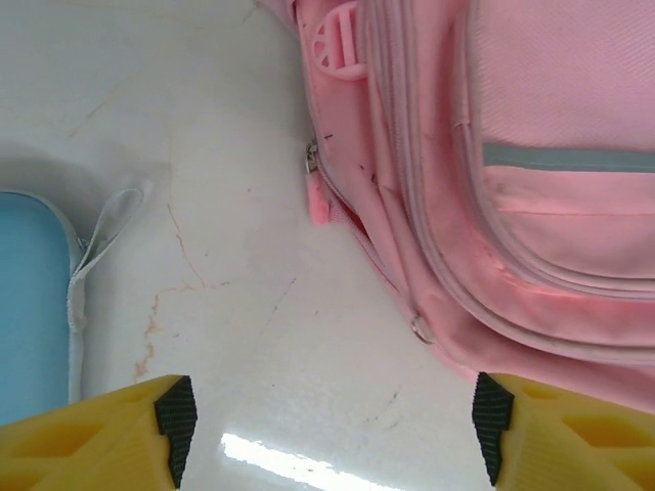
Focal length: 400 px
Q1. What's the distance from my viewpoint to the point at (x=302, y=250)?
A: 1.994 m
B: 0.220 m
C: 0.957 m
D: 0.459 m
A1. B

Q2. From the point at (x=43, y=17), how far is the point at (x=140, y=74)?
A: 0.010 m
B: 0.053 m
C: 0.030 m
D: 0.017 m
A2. B

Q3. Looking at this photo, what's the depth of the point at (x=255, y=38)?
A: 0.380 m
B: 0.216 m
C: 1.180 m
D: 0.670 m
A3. B

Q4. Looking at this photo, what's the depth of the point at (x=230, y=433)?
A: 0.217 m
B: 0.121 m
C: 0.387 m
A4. A

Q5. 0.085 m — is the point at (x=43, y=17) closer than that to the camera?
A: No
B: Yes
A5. A

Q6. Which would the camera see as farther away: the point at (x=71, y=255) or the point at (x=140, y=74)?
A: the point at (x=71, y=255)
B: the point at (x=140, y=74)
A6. B

